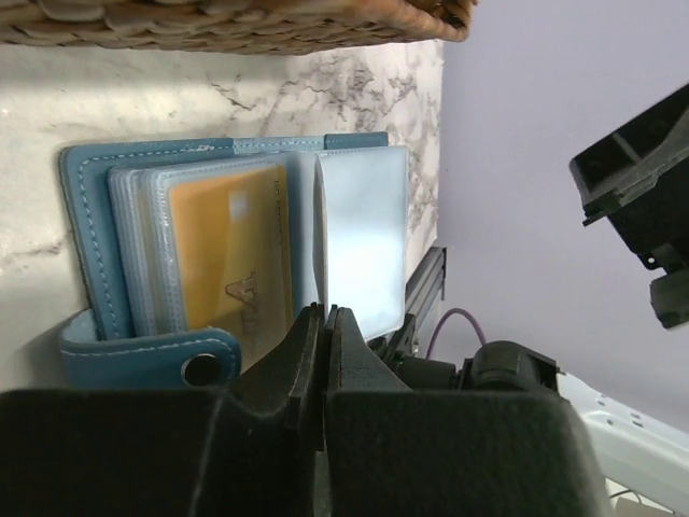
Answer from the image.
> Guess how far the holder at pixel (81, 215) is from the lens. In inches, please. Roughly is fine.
4 inches
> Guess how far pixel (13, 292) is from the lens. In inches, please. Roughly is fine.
4 inches
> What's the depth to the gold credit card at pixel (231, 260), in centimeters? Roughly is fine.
14 centimeters
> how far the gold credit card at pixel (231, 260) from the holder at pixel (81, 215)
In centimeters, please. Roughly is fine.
5 centimeters
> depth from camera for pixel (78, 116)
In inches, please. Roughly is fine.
4 inches
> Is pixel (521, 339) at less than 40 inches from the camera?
Yes
